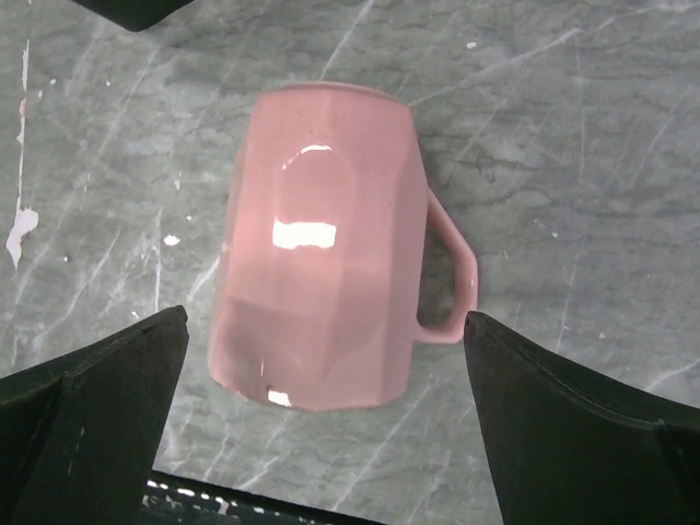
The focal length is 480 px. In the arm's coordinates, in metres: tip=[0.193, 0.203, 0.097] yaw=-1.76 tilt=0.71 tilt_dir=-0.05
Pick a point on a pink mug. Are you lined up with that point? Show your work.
Pink mug: at (314, 328)
Where the gripper would land, going straight down: (326, 312)
Offset right in the image ≈ -0.004 m
Offset up in the image ≈ -0.005 m
Image right, in the arm's axes = (cos(yaw), sin(yaw)) = (cos(-1.76), sin(-1.76)) = (-0.188, -0.982)
Image up, in the arm's axes = (-sin(yaw), cos(yaw)) = (0.982, -0.188)
Move = offset right × image right + offset up × image up = -0.004 × (-0.188, -0.982) + (-0.005) × (0.982, -0.188) = (-0.004, 0.005) m
Goal = tip + move = (0.193, 0.203) + (-0.004, 0.005) = (0.189, 0.208) m
Length of the move = √((-0.004)² + 0.005²) = 0.006 m
Lined up (within 0.02 m)? 0.006 < 0.02, so yes
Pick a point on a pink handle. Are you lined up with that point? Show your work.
Pink handle: at (446, 334)
Where the gripper would land, going straight down: (326, 312)
Offset right in the image ≈ 0.046 m
Offset up in the image ≈ -0.030 m
Image right, in the arm's axes = (cos(yaw), sin(yaw)) = (cos(-1.76), sin(-1.76)) = (-0.188, -0.982)
Image up, in the arm's axes = (-sin(yaw), cos(yaw)) = (0.982, -0.188)
Move = offset right × image right + offset up × image up = 0.046 × (-0.188, -0.982) + (-0.030) × (0.982, -0.188) = (-0.038, -0.040) m
Goal = tip + move = (0.193, 0.203) + (-0.038, -0.040) = (0.155, 0.163) m
Length of the move = √((-0.038)² + (-0.040)²) = 0.055 m
Lined up (within 0.02 m)? 0.055 ≥ 0.02, so no
